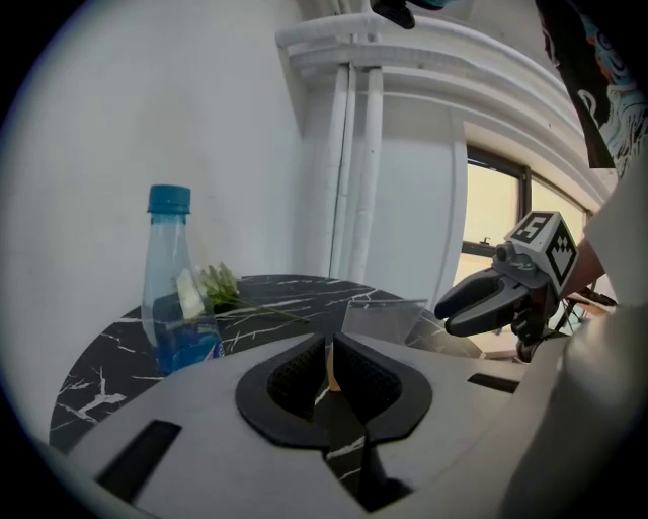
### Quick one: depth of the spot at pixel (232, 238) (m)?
Approximately 0.537 m.

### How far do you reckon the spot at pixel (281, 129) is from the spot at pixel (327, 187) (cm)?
Around 43.9 cm.

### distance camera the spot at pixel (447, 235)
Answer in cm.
80.0 cm or so.

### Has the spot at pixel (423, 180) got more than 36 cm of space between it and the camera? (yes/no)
yes

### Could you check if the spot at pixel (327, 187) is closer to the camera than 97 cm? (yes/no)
yes

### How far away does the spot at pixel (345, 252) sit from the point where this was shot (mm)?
787 mm, roughly.

